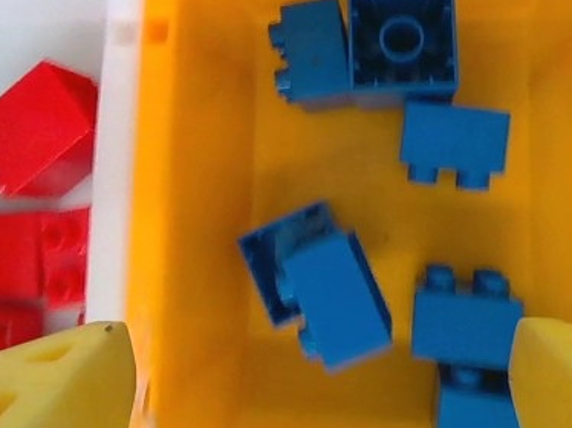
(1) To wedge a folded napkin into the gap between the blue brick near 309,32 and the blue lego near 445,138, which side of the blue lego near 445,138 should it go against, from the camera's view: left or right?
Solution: left
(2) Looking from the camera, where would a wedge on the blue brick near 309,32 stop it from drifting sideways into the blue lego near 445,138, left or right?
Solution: right
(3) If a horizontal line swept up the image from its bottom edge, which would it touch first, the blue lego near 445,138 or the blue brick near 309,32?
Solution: the blue lego
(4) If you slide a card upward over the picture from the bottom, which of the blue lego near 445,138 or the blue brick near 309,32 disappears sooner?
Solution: the blue lego
